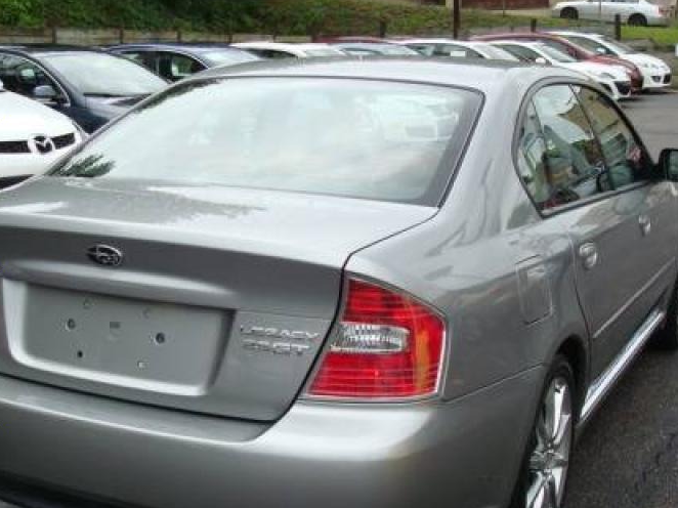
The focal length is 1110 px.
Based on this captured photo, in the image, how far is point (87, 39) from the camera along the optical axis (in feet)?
92.4

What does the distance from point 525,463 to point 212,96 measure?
1778 millimetres

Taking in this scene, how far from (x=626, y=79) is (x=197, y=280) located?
77.9 ft

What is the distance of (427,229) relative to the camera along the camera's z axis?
302 centimetres

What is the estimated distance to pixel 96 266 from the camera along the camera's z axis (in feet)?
9.58

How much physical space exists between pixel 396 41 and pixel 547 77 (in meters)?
19.0

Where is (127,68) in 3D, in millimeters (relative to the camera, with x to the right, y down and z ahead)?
(-2274, -1996, 12004)

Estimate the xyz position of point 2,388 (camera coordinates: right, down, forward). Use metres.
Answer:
(-0.93, 0.37, 3.05)

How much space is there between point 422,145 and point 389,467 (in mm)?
1205

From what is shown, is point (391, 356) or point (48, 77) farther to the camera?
point (48, 77)

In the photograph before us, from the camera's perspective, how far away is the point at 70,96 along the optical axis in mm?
10853

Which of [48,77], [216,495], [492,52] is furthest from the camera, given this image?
[492,52]

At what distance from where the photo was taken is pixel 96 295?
116 inches

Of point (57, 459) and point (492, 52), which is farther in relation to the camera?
point (492, 52)

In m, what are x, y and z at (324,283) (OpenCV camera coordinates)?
(-0.04, 0.07, 2.73)

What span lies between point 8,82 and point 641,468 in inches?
343

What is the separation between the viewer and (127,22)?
34532mm

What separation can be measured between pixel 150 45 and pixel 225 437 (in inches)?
500

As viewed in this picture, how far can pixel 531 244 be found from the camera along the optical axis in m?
3.38

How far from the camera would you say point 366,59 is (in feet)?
13.9

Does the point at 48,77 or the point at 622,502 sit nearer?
the point at 622,502

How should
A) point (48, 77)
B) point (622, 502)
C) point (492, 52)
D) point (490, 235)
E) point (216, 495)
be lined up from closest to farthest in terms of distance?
point (216, 495) → point (490, 235) → point (622, 502) → point (48, 77) → point (492, 52)

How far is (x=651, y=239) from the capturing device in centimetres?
488
